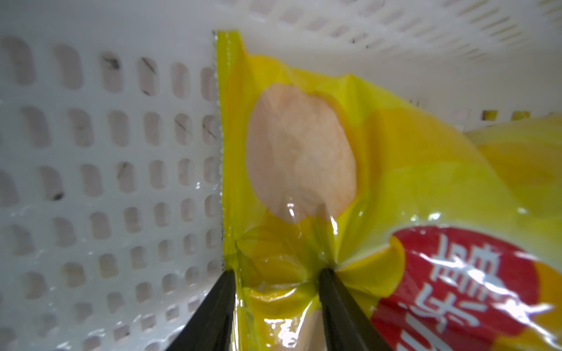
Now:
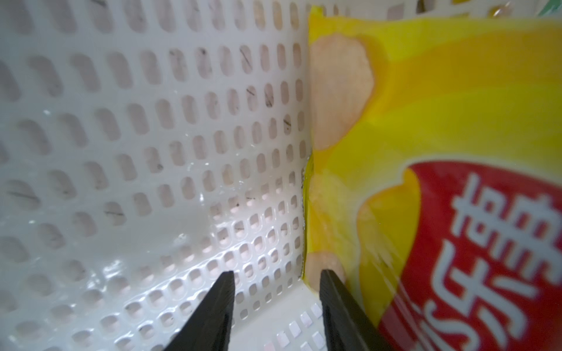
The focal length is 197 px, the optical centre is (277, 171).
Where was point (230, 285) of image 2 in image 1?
on the gripper
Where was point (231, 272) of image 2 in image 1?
moved
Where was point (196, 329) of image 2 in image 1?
on the gripper
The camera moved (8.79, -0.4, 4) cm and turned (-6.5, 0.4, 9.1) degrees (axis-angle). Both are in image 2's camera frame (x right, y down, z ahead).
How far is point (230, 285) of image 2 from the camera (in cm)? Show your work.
Match in image 1: it moves with the camera, so can't triangulate
Estimated depth ≈ 8.7 cm
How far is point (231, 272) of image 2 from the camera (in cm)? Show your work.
Match in image 1: it moved, so can't triangulate
Estimated depth ≈ 9.3 cm
